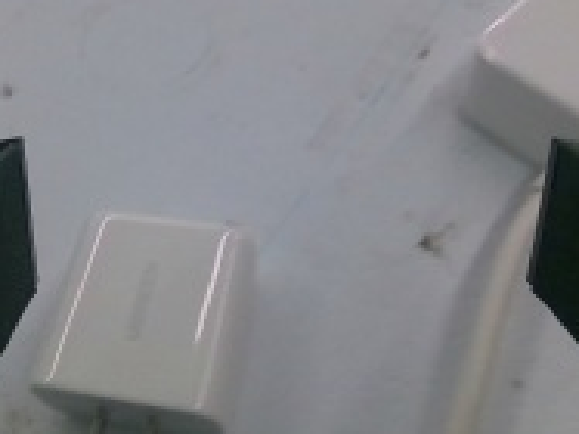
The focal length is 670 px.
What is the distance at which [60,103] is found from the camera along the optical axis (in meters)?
0.229

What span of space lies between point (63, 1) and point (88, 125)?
0.068 m

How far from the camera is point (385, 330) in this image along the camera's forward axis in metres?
0.185

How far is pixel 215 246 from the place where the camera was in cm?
17.2

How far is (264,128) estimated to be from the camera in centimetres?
22.3

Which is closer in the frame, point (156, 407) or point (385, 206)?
point (156, 407)

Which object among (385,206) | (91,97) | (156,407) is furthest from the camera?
(91,97)

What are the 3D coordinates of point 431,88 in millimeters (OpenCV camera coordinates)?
(48, -44, 233)

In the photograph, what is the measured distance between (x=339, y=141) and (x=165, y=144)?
57 mm

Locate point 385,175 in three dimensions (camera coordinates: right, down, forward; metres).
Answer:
(0.029, -0.013, 0.213)

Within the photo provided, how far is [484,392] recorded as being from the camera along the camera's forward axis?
0.579 feet

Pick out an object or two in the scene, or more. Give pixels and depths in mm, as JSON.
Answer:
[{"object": "small white charger plug", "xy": [147, 314], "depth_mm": 161}]

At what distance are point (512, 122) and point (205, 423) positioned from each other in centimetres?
12.6

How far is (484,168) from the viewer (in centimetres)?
21.4

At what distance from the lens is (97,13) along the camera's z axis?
253 millimetres

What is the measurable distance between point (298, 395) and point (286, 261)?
3.9 cm

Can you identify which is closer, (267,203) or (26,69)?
(267,203)

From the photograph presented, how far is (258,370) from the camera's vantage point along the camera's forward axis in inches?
7.04
